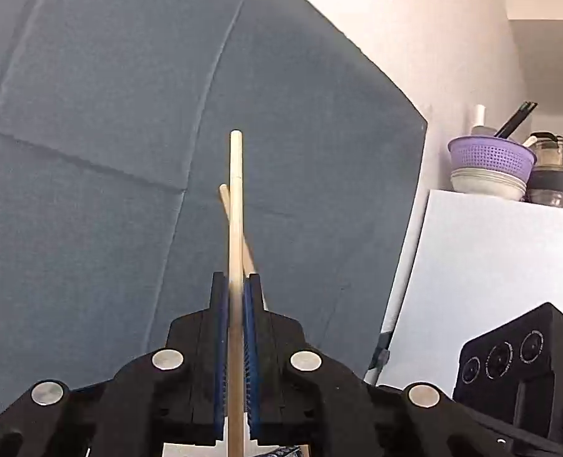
### I want to know how far point (468, 143) is from the camera. [meters] Format: JSON
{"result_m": 0.817}

### how much further back is point (180, 299) compared to point (185, 419)
[meters] Format: JSON
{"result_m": 0.346}

### What's the camera's distance to point (466, 62) in meters? Format: JSON
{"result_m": 1.033}

### What's the depth to point (446, 88) in meters? Format: JSON
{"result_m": 0.917}

### Going by depth from the camera, is point (433, 213) the nearer one relative to point (85, 75)? Format: JSON
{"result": false}

### I'd like to know the distance between point (446, 88) and point (85, 75). [meters] Format: JSON
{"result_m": 0.913}

